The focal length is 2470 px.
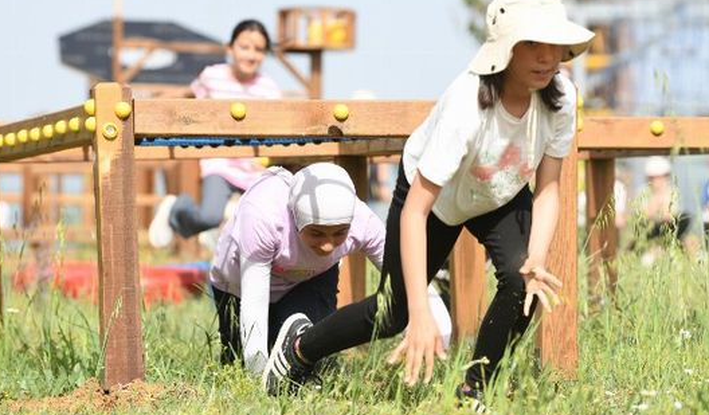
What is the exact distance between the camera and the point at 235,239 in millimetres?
7439

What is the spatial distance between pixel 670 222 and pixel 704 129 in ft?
3.15

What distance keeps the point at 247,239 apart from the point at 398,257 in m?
0.96

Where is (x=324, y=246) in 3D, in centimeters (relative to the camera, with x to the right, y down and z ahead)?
(-9, 11, 712)

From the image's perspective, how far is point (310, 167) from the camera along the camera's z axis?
719 cm

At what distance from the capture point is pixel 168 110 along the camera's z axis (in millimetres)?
7049

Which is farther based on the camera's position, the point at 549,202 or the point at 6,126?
the point at 6,126

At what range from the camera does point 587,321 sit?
8.59m

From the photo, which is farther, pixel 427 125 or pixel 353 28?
pixel 353 28

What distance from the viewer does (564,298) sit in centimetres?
739

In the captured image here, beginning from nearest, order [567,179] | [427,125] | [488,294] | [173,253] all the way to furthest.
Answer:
1. [427,125]
2. [567,179]
3. [488,294]
4. [173,253]

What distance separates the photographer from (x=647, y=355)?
728 cm

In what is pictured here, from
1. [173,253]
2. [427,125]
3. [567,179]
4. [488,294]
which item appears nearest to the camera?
[427,125]

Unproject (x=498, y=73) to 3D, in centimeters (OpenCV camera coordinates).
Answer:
(35, -32, 593)

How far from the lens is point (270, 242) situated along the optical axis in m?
7.19

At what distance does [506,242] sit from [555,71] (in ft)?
1.92

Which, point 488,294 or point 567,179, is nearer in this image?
point 567,179

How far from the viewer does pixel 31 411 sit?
6675mm

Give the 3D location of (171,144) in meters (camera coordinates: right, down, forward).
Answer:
(-0.61, -0.21, 8.20)

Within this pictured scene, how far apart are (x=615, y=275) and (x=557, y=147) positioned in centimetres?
367

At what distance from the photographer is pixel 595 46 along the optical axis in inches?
1497

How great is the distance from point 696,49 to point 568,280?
28.6 meters

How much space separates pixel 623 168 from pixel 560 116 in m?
18.4
